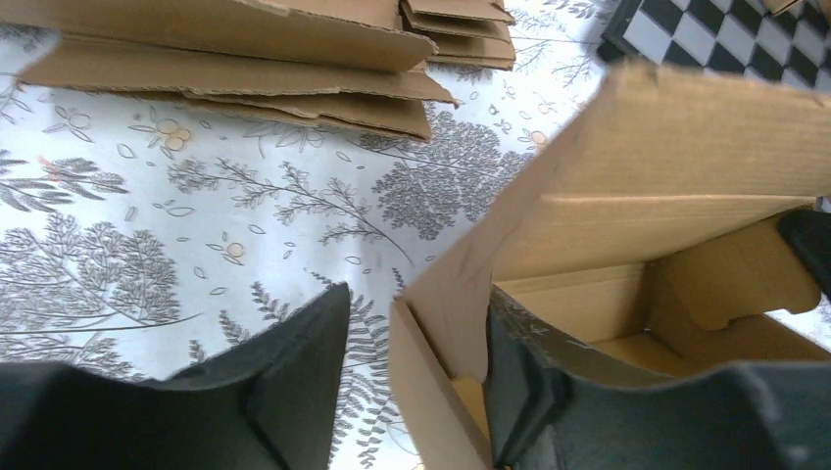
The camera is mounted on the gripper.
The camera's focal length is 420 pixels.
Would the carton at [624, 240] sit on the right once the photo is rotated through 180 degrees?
No

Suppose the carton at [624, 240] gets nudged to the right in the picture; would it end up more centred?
No

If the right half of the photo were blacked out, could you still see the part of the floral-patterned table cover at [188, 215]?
Yes

